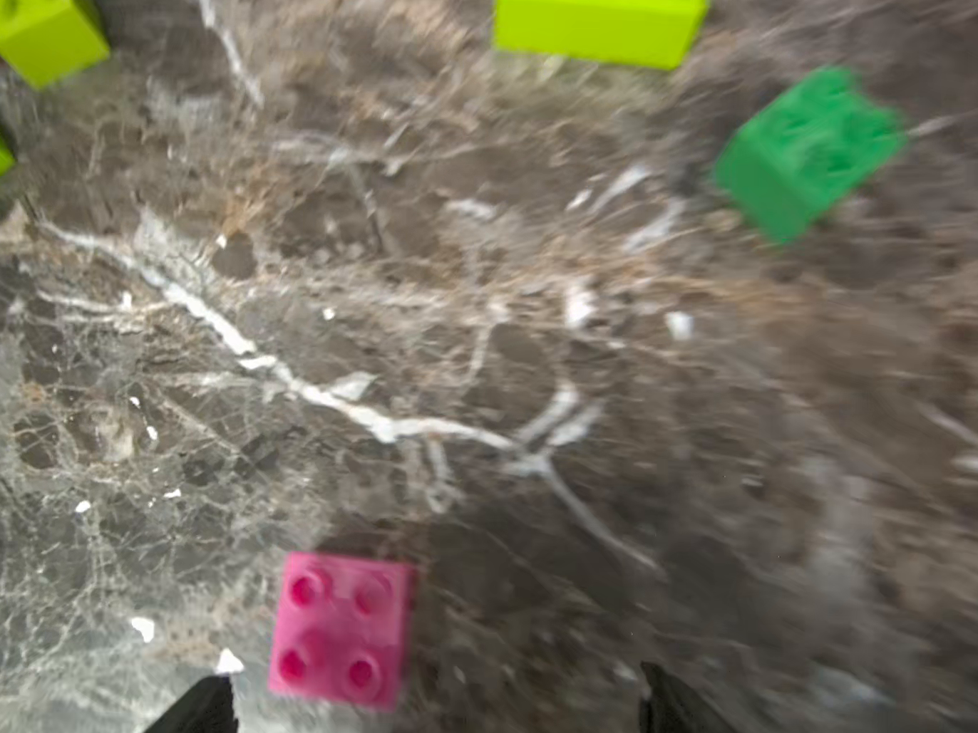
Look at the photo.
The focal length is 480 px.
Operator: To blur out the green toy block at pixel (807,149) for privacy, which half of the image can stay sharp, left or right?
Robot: Left
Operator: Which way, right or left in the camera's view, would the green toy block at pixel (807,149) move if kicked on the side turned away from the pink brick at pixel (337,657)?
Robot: Left
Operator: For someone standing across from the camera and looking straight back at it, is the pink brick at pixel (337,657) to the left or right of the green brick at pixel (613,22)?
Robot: Right
